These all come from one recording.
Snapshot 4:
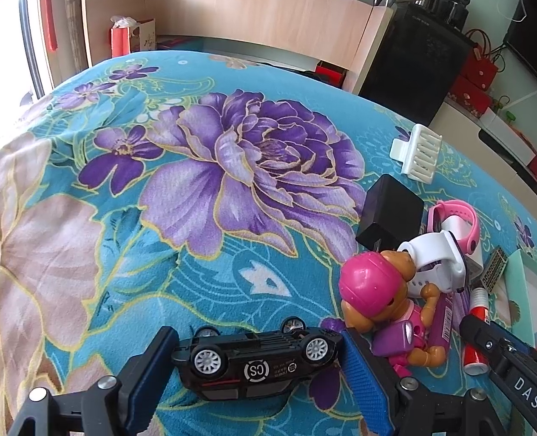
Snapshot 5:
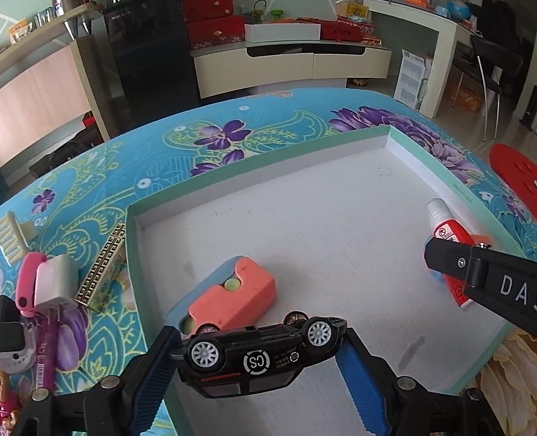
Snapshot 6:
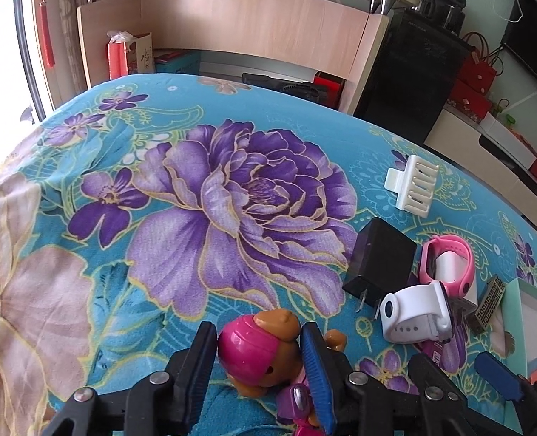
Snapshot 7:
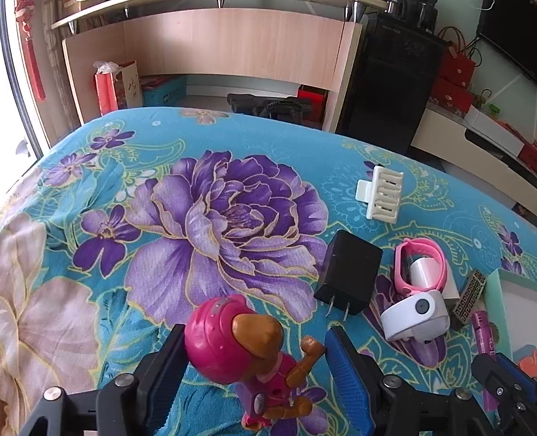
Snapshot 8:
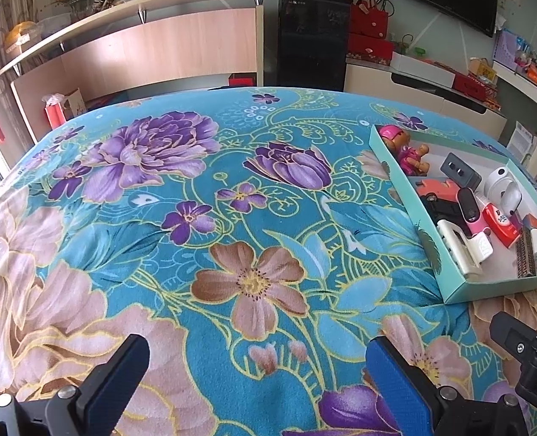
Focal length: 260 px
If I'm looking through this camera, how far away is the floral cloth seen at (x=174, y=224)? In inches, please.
I'd say 8.1 in.
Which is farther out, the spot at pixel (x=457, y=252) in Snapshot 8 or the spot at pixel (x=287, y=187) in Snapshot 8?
I think the spot at pixel (x=287, y=187) in Snapshot 8.
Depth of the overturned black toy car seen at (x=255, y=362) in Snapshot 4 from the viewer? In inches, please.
Roughly 3.4 in.
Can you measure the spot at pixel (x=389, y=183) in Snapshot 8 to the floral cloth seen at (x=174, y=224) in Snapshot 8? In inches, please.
The distance is about 8.6 in.
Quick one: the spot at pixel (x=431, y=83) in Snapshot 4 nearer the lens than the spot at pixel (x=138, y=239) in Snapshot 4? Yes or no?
no
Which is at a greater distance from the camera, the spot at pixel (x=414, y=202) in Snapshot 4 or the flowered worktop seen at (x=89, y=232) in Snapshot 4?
The spot at pixel (x=414, y=202) in Snapshot 4, I'd say.
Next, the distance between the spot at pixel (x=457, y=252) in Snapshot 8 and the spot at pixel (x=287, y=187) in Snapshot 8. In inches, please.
Looks like 6.4 in.
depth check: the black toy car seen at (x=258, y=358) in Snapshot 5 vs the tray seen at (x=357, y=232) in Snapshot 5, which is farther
The tray is further.
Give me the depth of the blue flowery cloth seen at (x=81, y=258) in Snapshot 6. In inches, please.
Approximately 5.7 in.
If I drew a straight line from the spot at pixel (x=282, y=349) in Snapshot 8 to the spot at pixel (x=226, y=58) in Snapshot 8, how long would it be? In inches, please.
Just about 58.7 in.
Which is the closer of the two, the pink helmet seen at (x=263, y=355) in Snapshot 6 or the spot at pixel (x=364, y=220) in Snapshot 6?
The pink helmet seen at (x=263, y=355) in Snapshot 6, it seems.
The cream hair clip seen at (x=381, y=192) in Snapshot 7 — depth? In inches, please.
Maybe 8.9 in.
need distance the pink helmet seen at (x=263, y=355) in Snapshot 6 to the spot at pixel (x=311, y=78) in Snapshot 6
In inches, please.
Roughly 60.8 in in a straight line.
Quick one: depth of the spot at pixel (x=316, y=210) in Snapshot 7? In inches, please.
Around 10.0 in.
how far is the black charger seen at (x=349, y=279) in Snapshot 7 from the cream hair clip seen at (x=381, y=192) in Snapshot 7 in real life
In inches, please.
~3.9 in
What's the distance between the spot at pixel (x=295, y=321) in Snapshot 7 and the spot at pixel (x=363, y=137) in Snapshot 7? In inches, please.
It's about 47.4 in.
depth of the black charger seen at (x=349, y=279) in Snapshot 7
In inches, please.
That's 6.8 in.
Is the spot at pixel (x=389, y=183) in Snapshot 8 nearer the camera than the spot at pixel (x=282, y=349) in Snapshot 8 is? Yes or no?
no
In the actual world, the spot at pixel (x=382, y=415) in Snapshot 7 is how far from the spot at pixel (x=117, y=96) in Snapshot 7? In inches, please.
Close to 54.1 in.
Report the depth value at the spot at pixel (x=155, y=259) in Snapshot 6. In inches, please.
The camera is 6.1 in from the spot at pixel (x=155, y=259) in Snapshot 6.
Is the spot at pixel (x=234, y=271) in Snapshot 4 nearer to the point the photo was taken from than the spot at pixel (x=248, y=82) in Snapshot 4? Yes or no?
yes
